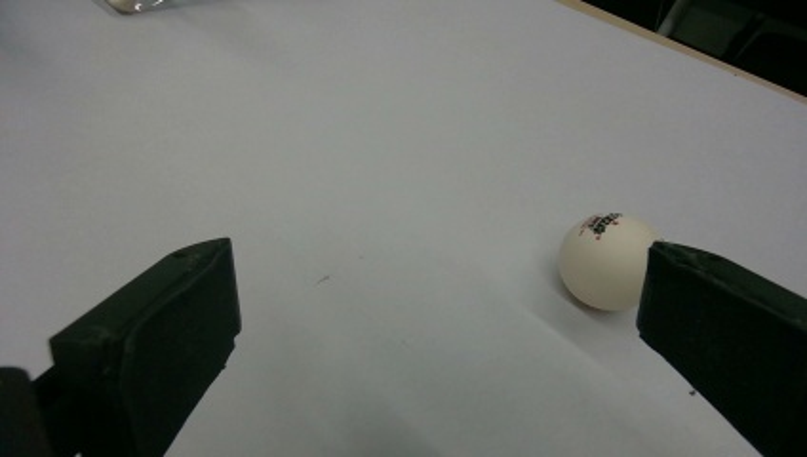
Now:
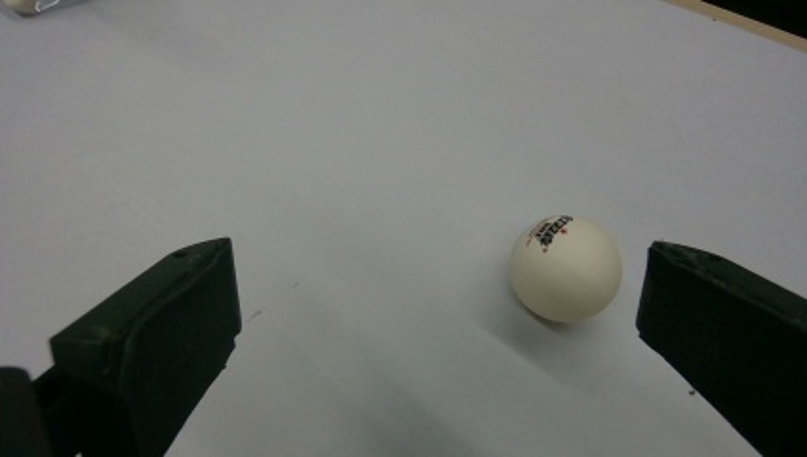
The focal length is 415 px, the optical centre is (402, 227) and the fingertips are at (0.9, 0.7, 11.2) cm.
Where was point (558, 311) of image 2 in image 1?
[605, 298]
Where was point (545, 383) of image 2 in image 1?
[588, 365]
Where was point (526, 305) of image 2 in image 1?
[572, 293]
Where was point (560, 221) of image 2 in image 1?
[611, 216]
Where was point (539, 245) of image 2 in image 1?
[593, 234]
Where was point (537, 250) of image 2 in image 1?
[590, 238]
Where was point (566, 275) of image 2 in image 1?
[615, 263]
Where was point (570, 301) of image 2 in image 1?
[618, 286]
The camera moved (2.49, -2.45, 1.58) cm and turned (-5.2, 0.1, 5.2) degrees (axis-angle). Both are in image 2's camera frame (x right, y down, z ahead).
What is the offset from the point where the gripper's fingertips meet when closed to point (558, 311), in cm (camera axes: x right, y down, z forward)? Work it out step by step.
In image 1: (605, 298)
Lens distortion: small
Corrected for the turn = (605, 298) rotated by (5.2, -0.1, -5.2) degrees = (606, 241)
Disparity in y = 241 − 311 = -70 px
Pixels from centre = 241 − 227 = 14 px
Depth = (focal length × move down − pixels from centre × move ahead) ÷ disparity = (415 × (-2.45) − 14 × 1.58) ÷ (-70) = (-1016.75 − 22.12) ÷ (-70) = -1038.87 ÷ (-70) = 14.8 cm
Right of the camera = (x − centre x) × depth ÷ focal length = (558 − 402) × 14.8 ÷ 415 = 5.6 cm
Down from the camera = (y − centre y) × depth ÷ focal length = (311 − 227) × 14.8 ÷ 415 = 3.0 cm
Offset = (right, down, depth) − fingertips = (5.6, 3.0, 14.8) − (0.9, 0.7, 11.2) = (4.7, 2.3, 3.6) cm
Between the fingers? no
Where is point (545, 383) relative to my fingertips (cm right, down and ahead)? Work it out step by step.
In image 1: (588, 365)
Lens distortion: small
Corrected for the turn = (588, 365) rotated by (5.2, -0.1, -5.2) degrees = (593, 307)
Disparity in y = 307 − 383 = -76 px
Pixels from centre = 307 − 227 = 80 px
Depth = (focal length × move down − pixels from centre × move ahead) ÷ disparity = (415 × (-2.45) − 80 × 1.58) ÷ (-76) = (-1016.75 − 126.4) ÷ (-76) = -1143.15 ÷ (-76) = 15.0 cm
Right of the camera = (x − centre x) × depth ÷ focal length = (545 − 402) × 15.0 ÷ 415 = 5.2 cm
Down from the camera = (y − centre y) × depth ÷ focal length = (383 − 227) × 15.0 ÷ 415 = 5.6 cm
Offset = (right, down, depth) − fingertips = (5.2, 5.6, 15.0) − (0.9, 0.7, 11.2) = (4.3, 4.9, 3.8) cm
Between the fingers? no
